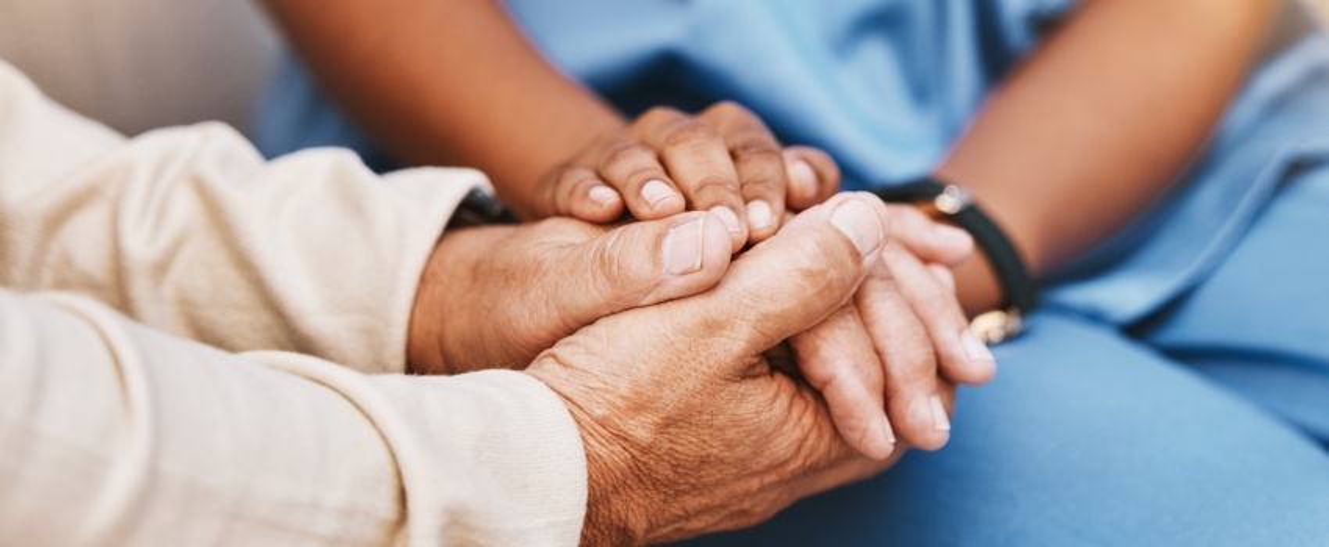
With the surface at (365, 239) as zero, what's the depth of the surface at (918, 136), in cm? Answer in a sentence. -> In this image, the surface at (918, 136) is behind the surface at (365, 239) by roughly 14.4 cm.
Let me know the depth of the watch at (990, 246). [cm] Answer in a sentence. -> The distance from the camera to the watch at (990, 246) comes out to 48.9 cm.
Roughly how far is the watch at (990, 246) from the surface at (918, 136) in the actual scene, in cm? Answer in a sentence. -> The straight-line distance between the watch at (990, 246) and the surface at (918, 136) is 8.4 cm.
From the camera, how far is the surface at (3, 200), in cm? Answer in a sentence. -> The estimated depth of the surface at (3, 200) from the camera is 39.3 cm.
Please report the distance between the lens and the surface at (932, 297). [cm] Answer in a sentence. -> The scene depth at the surface at (932, 297) is 42.9 cm.
